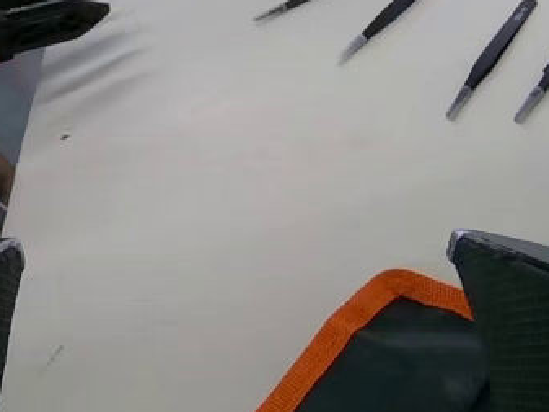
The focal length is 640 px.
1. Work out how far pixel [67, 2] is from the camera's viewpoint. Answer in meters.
~0.426 meters
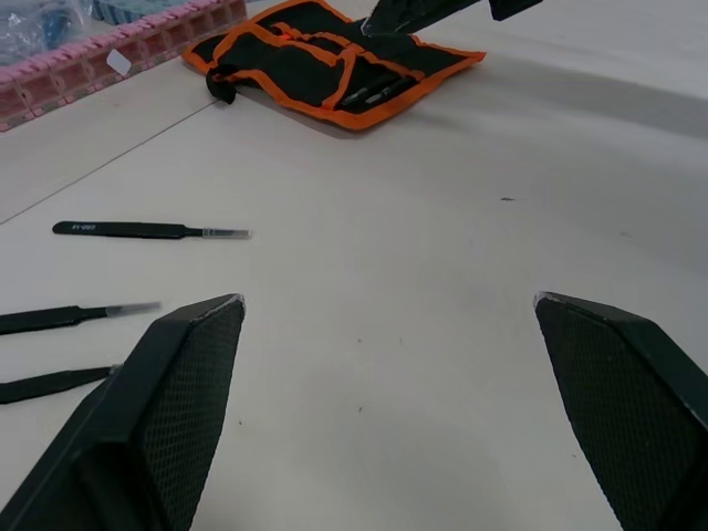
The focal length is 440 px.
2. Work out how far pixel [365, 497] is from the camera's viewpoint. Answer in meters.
~0.138 meters
